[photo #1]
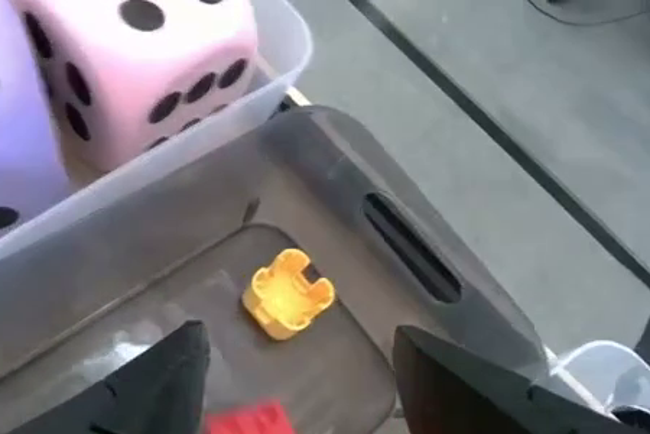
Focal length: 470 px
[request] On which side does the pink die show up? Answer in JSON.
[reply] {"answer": "left"}
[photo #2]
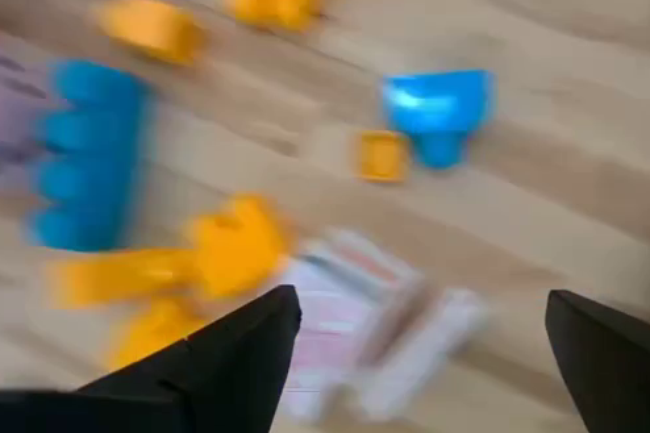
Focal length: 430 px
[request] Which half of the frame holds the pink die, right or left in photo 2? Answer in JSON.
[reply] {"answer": "left"}
